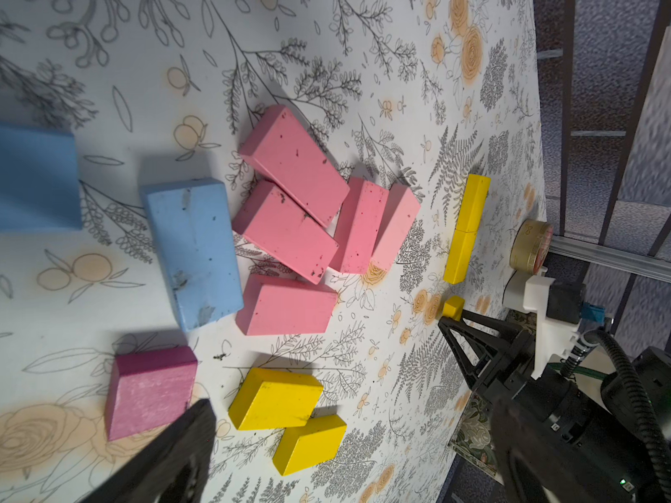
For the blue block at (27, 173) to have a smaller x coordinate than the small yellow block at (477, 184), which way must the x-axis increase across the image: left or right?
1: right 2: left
1
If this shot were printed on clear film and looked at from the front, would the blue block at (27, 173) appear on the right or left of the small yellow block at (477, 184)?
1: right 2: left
2
